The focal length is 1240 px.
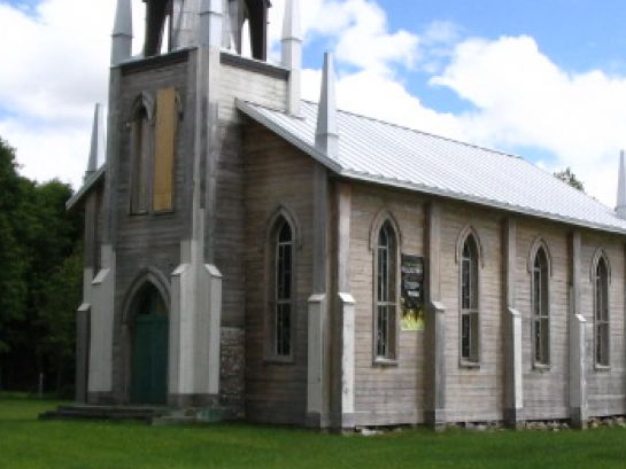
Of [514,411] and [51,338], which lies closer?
[514,411]

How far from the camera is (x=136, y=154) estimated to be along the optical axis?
3199 centimetres

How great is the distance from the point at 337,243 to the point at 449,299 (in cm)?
503

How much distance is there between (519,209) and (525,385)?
5.28 m

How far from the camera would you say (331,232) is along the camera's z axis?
2947 cm

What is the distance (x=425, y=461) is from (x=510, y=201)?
14546 mm

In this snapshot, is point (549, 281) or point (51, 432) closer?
point (51, 432)

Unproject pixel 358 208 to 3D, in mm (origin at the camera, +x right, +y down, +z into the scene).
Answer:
(1123, -646, 30150)

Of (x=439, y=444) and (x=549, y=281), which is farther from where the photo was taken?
(x=549, y=281)

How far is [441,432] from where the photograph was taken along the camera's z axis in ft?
102

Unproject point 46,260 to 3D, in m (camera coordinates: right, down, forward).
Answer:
(-14.34, 1.41, 67.59)

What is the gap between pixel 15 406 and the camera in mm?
43666

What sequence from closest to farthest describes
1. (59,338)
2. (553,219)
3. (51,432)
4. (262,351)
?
(51,432)
(262,351)
(553,219)
(59,338)

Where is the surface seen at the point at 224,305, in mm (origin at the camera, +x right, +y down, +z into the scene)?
(-2156, 1738, 30462)

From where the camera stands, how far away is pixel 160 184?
102ft

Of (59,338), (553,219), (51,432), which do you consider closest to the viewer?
(51,432)

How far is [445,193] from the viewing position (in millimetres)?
31873

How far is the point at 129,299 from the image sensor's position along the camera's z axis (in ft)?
104

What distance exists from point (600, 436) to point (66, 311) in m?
30.8

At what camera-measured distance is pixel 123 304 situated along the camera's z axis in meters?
31.9

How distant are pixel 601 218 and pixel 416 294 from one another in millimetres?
10876

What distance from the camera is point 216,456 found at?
22.0 metres

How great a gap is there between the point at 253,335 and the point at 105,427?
488 centimetres
